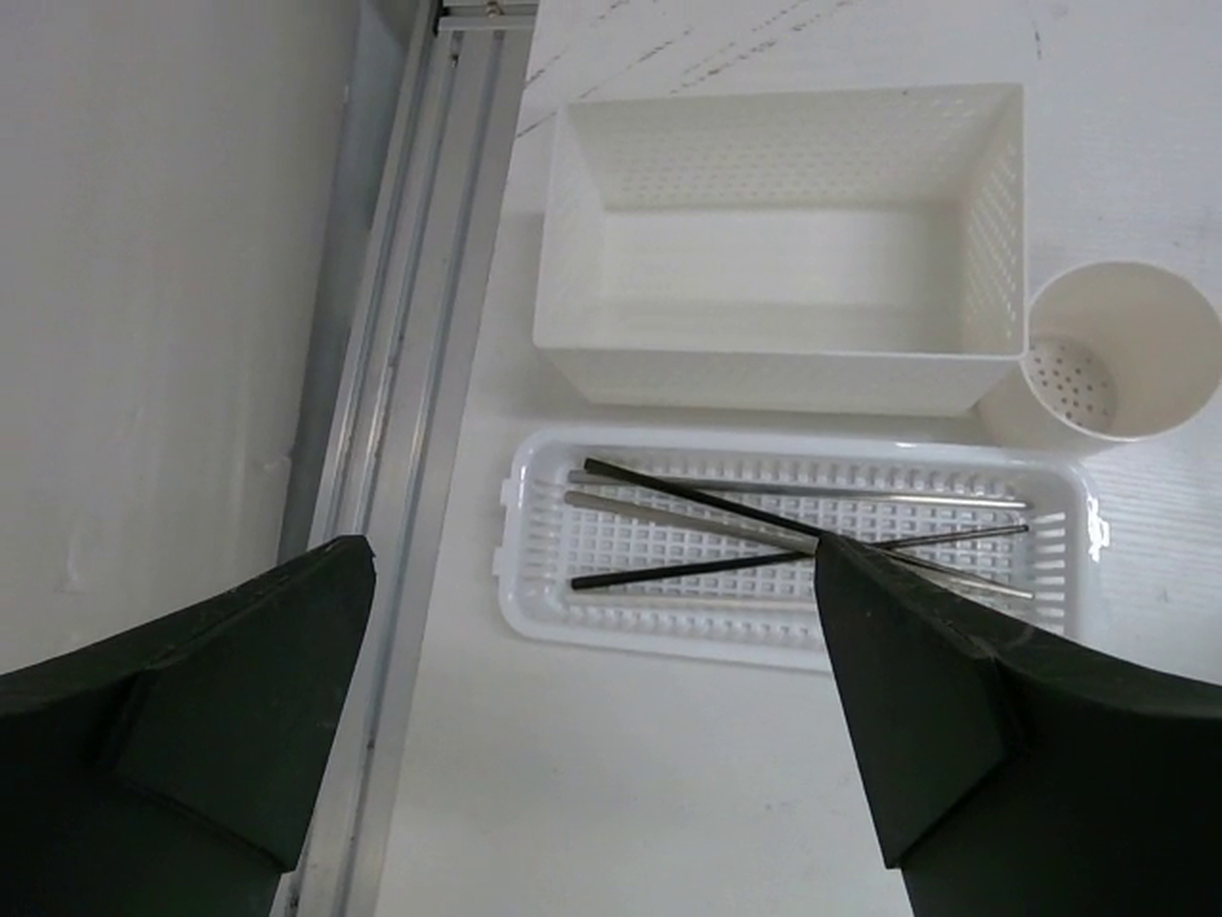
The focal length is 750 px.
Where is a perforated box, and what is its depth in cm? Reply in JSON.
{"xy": [795, 249], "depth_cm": 40.6}
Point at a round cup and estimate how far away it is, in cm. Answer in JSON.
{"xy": [1121, 363], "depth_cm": 35.4}
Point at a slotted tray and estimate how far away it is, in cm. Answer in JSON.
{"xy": [745, 616], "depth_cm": 38.1}
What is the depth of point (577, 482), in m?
0.406
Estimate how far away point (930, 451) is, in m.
0.339
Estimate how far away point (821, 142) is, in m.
0.349
